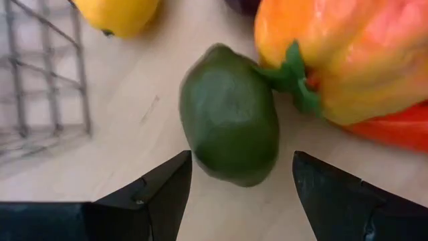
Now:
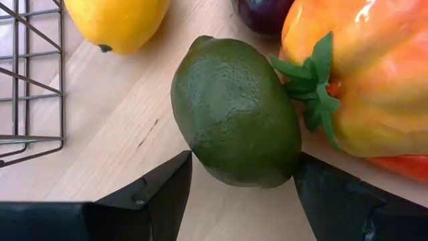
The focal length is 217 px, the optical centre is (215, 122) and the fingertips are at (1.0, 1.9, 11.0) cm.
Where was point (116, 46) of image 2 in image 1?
[117, 30]
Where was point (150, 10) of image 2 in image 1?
out of view
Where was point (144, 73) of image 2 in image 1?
[143, 55]
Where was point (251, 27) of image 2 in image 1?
[238, 11]
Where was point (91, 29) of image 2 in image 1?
[95, 16]
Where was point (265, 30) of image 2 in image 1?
[249, 12]
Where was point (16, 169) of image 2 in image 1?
[48, 155]
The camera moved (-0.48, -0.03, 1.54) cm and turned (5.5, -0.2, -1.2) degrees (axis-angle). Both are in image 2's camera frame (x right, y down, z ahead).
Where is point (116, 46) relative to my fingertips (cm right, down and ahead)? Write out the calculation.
Match in image 1: (117, 30)
Lens distortion: small, but the parallax is too slight for a reliable depth
Estimated depth ≈ 10.9 cm
Right of the camera ≈ -5.1 cm
Down from the camera ≈ -3.9 cm
Offset = (right, down, depth) - fingertips = (-5.1, -3.9, 10.9) - (1.0, 1.9, 11.0) = (-6.1, -5.8, -0.1) cm
If I closed now, would that point be between the fingertips? no
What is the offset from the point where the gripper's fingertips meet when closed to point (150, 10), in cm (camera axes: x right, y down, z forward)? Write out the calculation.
Match in image 1: out of view, so can't triangulate
Estimated depth ≈ 10.4 cm
Right of the camera = (x - centre x) × depth / focal length = (150 - 215) × 10.4 / 217 = -3.1 cm
Down from the camera = (y - centre y) × depth / focal length = (10 - 122) × 10.4 / 217 = -5.4 cm
Offset = (right, down, depth) - fingertips = (-3.1, -5.4, 10.4) - (1.0, 1.9, 11.0) = (-4.1, -7.3, -0.6) cm
If I closed now, would that point be between the fingertips? no
